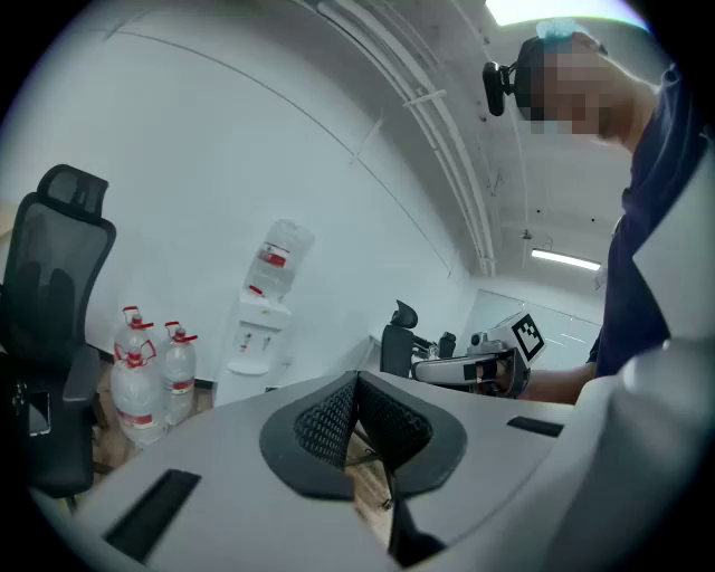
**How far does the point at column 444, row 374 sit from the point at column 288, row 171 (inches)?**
51.7

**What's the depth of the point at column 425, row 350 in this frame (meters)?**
1.666

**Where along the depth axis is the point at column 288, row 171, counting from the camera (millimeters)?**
963

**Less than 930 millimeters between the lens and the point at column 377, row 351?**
No

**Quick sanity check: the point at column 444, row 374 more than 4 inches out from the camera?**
Yes

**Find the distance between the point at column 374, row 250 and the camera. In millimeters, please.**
1608

